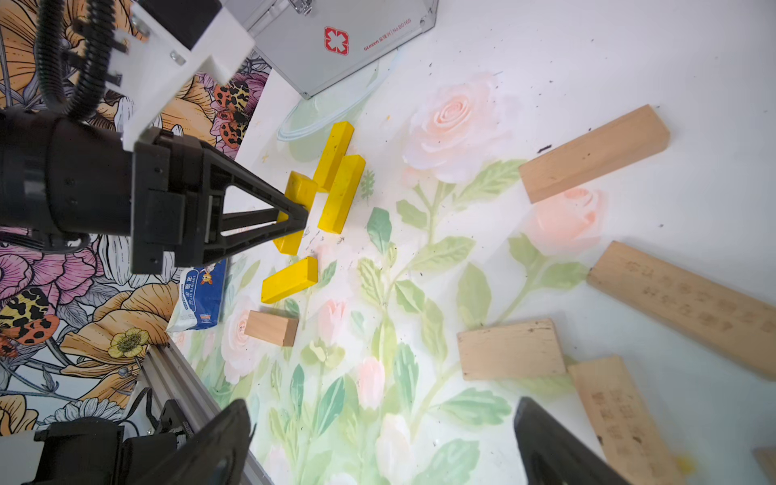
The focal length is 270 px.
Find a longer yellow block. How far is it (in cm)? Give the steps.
Location: (340, 135)
Edges: (319, 190), (346, 121)
Size in pixels = √((346 − 319)² + (190 − 121)²) = 74 px
Actual size ≈ 9.4 cm
Depth = focal length × actual size ÷ size in pixels = 270 × 9.4 ÷ 74 = 34.3 cm
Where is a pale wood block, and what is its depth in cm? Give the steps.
Location: (637, 135)
Edges: (584, 134), (603, 174)
Size in pixels = √((603 − 584)² + (174 − 134)²) = 44 px
Actual size ≈ 2.8 cm
Depth = focal length × actual size ÷ size in pixels = 270 × 2.8 ÷ 44 = 17.2 cm
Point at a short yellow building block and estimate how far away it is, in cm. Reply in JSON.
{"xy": [295, 278], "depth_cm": 32.3}
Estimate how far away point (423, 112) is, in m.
0.30
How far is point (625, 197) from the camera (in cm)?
16.9
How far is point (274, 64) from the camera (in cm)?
43.5
